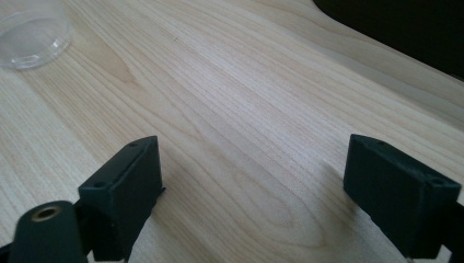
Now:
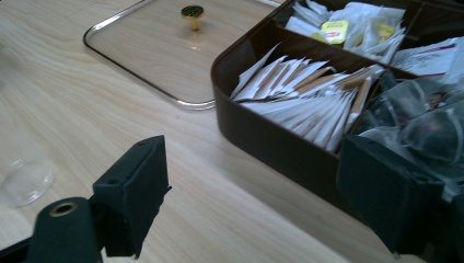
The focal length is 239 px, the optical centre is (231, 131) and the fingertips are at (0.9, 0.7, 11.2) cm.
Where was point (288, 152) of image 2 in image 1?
out of view
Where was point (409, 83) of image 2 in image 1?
out of view
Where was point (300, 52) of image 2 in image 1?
out of view
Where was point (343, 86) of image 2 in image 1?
out of view
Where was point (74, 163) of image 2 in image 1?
[100, 26]
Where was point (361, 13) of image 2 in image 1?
out of view
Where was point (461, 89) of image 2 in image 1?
out of view
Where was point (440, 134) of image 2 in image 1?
out of view
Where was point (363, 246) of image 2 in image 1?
out of view
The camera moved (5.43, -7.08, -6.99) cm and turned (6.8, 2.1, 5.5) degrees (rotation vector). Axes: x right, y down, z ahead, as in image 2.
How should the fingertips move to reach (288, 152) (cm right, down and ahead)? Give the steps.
Same point in image 1: out of view, so can't triangulate
Estimated depth ≈ 17.9 cm
Right of the camera = (x − centre x) × depth ÷ focal length = (288 − 231) × 17.9 ÷ 239 = 4.3 cm
Down from the camera = (y − centre y) × depth ÷ focal length = (152 − 131) × 17.9 ÷ 239 = 1.6 cm
From the fingertips = (right, down, depth) − fingertips = (4.3, 1.6, 17.9) − (0.9, 0.7, 11.2) = (3.4, 0.9, 6.7) cm
If I closed now, would that point be between the fingertips? no
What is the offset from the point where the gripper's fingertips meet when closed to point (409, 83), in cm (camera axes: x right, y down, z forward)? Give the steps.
Same point in image 1: out of view, so can't triangulate
Estimated depth ≈ 18.5 cm
Right of the camera ≈ 14.0 cm
Down from the camera ≈ -3.7 cm
From the fingertips = (right, down, depth) − fingertips = (14.0, -3.7, 18.5) − (0.9, 0.7, 11.2) = (13.1, -4.4, 7.3) cm
If I closed now, would that point be between the fingertips? no
